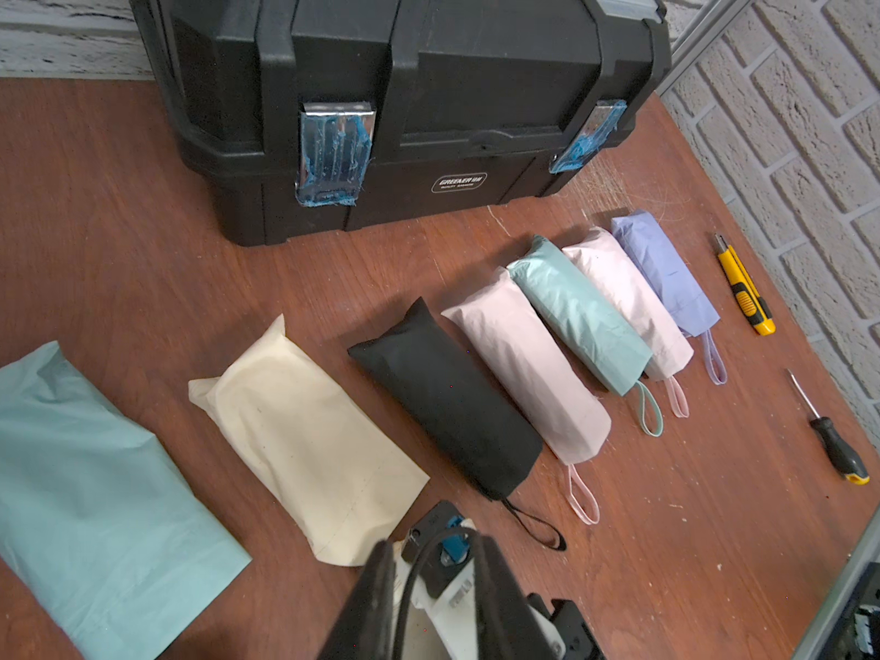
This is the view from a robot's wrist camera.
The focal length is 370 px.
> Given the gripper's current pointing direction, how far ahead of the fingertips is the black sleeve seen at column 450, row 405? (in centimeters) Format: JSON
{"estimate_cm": 18.1}
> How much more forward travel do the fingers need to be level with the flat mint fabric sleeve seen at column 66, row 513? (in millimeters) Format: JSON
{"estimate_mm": 77}
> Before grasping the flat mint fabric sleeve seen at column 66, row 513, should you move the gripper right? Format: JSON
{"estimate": false}
